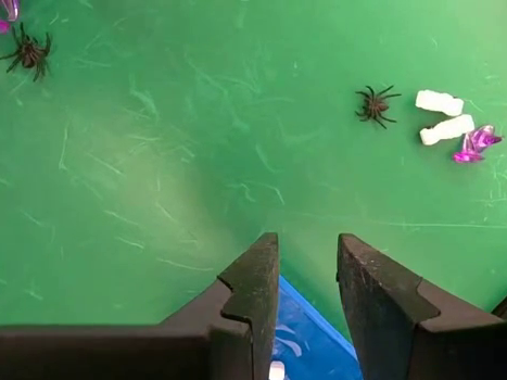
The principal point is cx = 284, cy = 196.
In the camera frame (x right, y down, z forward), what are the coordinates of the small white trinket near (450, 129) if the origin is placed at the point where the gripper's fingertips meet? Use cm.
[10.8, -6.4, 14.1]
Describe the small black spider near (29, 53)'s position with the gripper's fingertips as the reference point: three values x, y, z in cm, camera axes x right, y down, z forward.
[-17.2, -10.8, 11.5]
